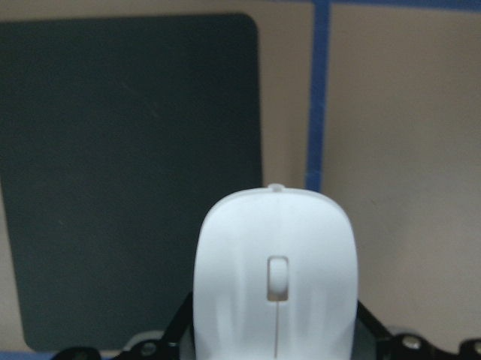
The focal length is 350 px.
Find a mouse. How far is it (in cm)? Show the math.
Position in the image: (274, 292)
Edges: (194, 271), (357, 271)
Size in the image = 357 - 194 = 163 px
Actual size ≈ 5.6 cm
Distance = focal length × actual size / size in the image = 350 × 5.6 / 163 = 12.0 cm
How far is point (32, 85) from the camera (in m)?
0.197
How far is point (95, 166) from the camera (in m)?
0.203
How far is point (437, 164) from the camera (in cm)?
20.6
